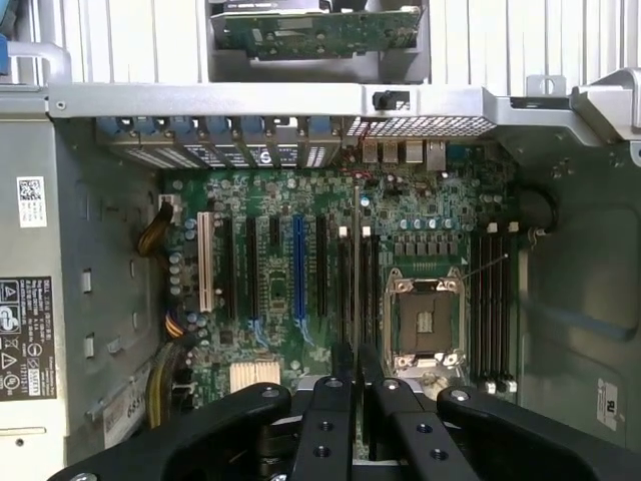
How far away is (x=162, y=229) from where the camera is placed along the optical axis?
0.287 m

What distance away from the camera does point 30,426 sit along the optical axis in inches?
8.12

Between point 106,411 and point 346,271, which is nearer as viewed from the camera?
point 106,411

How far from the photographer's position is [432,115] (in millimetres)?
211

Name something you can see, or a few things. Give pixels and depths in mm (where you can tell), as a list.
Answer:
- processor socket [426,321]: 369 mm
- ram [356,270]

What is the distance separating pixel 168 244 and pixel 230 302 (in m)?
0.075

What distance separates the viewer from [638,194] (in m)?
0.245

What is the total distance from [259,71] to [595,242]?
1.016ft

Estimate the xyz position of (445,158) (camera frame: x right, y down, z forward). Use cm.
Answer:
(10.7, -7.4, 33.6)

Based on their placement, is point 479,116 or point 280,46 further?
point 280,46

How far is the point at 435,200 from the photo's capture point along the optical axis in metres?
0.364

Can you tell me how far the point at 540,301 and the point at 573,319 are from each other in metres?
0.043

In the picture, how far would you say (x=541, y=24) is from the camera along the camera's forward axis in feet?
1.269

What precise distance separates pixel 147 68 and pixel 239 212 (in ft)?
0.520

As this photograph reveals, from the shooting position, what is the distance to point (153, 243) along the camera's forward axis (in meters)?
0.287

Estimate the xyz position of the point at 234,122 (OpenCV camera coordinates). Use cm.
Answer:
(-4.9, -7.0, 22.5)

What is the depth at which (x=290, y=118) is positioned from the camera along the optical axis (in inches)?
8.67

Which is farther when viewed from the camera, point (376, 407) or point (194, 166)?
point (194, 166)
